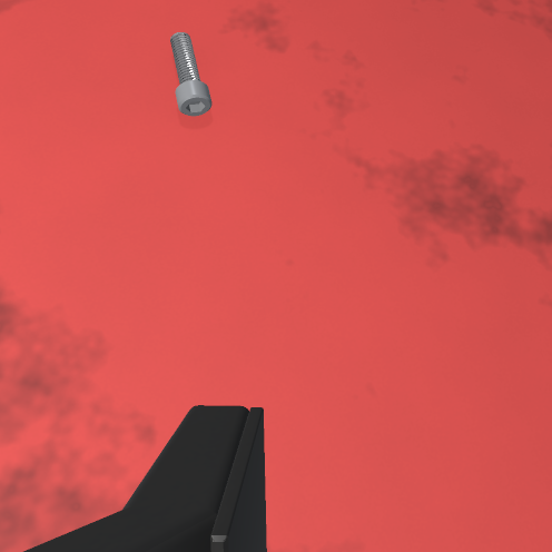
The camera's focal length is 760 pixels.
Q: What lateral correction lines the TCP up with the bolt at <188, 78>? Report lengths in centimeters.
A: 6.4 centimeters left.
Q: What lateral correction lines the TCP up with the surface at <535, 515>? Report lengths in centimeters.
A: 2.6 centimeters right.
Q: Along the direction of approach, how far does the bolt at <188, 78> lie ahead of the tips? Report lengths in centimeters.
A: 14.3 centimeters.
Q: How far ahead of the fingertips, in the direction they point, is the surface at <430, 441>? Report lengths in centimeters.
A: 8.7 centimeters.
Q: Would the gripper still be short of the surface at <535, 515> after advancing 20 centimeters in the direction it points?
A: No.
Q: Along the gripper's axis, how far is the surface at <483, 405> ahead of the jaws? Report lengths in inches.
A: 3.8 inches.
